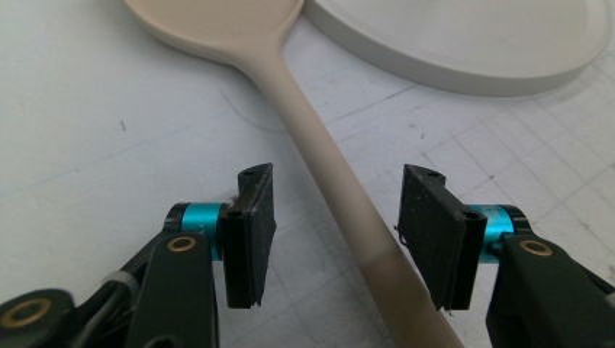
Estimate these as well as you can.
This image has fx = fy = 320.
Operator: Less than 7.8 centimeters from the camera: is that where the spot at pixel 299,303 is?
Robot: no
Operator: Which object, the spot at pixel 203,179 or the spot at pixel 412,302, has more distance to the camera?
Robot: spot at pixel 203,179
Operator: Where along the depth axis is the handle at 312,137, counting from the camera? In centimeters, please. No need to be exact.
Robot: 11
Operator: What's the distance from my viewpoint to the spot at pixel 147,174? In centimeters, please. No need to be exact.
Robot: 12
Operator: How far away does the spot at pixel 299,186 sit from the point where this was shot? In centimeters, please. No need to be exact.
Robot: 12
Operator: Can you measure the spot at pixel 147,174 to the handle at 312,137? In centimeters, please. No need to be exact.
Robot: 6
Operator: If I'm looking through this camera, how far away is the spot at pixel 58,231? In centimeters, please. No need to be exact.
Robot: 11
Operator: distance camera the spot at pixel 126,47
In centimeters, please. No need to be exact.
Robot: 15
